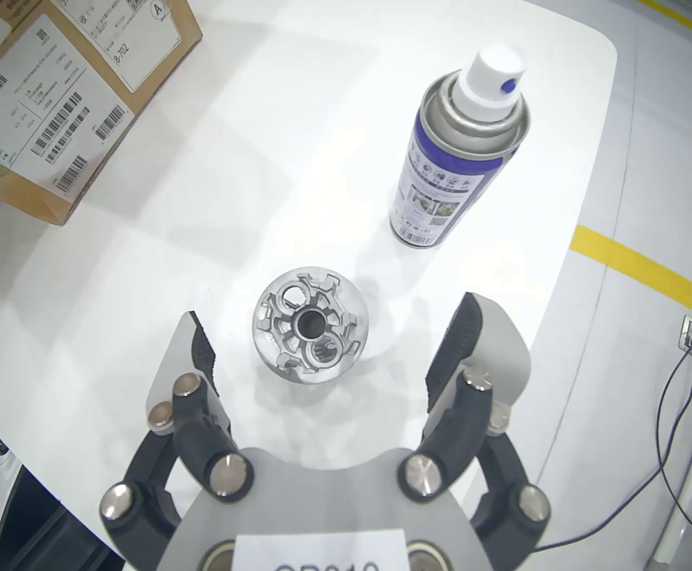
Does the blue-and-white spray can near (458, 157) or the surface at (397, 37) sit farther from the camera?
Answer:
The surface at (397, 37).
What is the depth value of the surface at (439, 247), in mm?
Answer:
Approximately 187 millimeters.
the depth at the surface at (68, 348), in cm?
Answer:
Approximately 19.3 centimeters.
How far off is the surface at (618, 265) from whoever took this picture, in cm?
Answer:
Approximately 78.5 centimeters.
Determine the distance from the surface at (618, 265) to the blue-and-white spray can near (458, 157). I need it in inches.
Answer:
Approximately 42.9 inches.
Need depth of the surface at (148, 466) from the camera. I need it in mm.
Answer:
Approximately 70 millimeters.
